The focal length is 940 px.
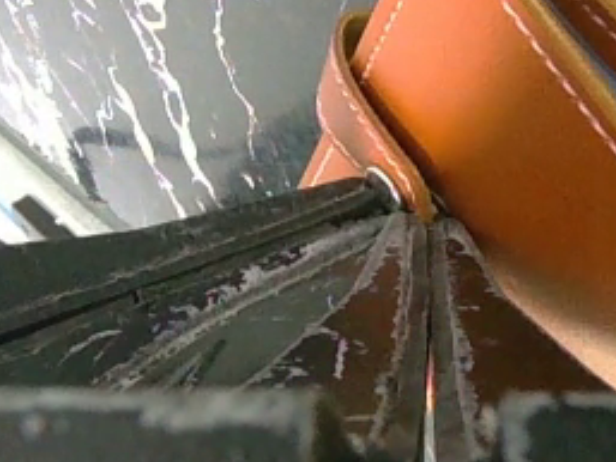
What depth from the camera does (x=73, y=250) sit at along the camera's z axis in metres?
0.141

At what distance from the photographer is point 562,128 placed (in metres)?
0.108

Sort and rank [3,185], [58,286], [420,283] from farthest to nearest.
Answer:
[3,185], [58,286], [420,283]

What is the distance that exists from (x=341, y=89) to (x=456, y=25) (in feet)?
0.111

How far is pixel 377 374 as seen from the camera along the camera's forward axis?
0.087 metres

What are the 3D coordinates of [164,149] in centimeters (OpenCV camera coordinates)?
(-4.2, -2.5, 28.7)

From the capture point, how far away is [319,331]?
9.9 cm

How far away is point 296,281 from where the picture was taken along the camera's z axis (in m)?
0.142

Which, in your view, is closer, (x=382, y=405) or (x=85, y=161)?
(x=382, y=405)

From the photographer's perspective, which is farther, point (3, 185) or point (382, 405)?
point (3, 185)

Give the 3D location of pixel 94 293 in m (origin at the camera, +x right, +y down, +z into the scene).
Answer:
(-0.029, 0.008, 0.138)

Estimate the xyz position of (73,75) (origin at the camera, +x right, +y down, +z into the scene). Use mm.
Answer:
(-76, -52, 317)

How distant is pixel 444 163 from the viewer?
0.134 metres

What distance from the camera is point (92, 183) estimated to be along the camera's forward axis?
0.382 metres

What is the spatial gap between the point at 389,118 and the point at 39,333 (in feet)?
0.187

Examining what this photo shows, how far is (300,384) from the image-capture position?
0.281 ft

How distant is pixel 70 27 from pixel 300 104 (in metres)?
0.122

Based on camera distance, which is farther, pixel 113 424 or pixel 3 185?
pixel 3 185

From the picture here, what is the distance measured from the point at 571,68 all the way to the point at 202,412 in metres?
0.077

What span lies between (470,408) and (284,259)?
72 mm

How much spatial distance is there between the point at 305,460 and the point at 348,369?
5.0 cm

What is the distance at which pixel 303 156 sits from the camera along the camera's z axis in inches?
8.29

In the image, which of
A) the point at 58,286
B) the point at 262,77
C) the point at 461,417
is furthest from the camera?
the point at 262,77
